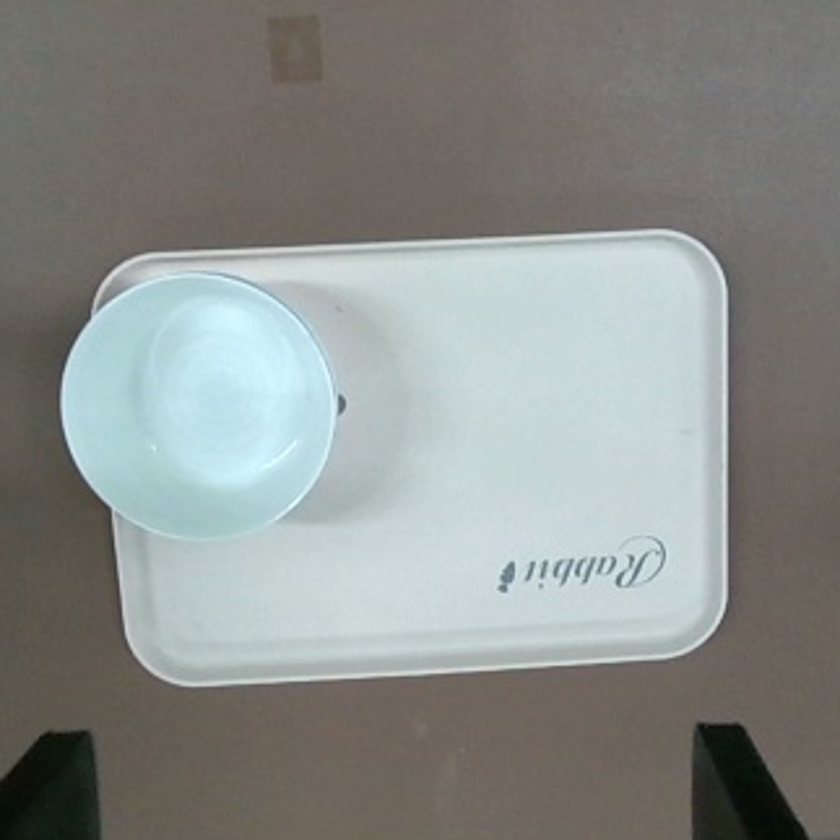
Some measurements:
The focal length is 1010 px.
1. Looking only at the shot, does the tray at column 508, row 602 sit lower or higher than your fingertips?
Higher.
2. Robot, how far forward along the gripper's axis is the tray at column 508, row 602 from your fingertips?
13.8 inches.
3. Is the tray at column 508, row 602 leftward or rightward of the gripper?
Right.
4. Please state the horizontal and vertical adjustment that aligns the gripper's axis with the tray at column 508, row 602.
Right 1.3 inches, down 3.6 inches.
